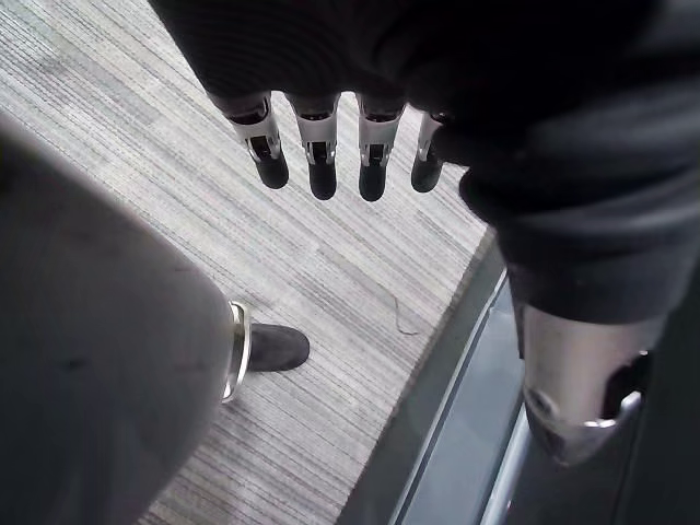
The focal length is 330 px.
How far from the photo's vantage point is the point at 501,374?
0.490m

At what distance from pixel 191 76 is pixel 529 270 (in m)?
0.714

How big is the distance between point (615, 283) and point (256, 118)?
0.123 metres

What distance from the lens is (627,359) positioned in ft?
0.243

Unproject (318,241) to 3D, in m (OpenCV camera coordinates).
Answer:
(-0.075, -0.056, 0.595)

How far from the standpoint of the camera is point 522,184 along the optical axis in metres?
0.062

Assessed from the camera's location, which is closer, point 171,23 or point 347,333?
point 171,23

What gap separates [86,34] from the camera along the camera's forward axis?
1.810 feet

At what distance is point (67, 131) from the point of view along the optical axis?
50.3 centimetres

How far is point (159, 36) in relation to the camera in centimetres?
59.5

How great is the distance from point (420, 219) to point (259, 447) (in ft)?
1.616

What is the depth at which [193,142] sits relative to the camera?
0.565 metres

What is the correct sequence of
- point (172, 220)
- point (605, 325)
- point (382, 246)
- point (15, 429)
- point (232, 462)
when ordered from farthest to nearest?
1. point (382, 246)
2. point (172, 220)
3. point (232, 462)
4. point (15, 429)
5. point (605, 325)

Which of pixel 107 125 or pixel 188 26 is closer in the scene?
pixel 188 26

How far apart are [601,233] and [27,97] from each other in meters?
0.748

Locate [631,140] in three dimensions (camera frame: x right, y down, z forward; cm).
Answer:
(4.1, -2.0, 5.0)

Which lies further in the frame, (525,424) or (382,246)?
(382,246)

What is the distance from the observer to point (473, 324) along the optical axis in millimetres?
524

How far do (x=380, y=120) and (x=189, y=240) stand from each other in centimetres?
47.9

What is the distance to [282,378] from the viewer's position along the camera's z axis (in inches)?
20.27

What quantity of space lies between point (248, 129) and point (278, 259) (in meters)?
0.440

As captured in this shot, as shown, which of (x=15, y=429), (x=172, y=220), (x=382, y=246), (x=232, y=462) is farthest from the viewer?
(x=382, y=246)

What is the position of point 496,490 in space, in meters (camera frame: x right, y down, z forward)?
(0.168, 0.272, 0.418)
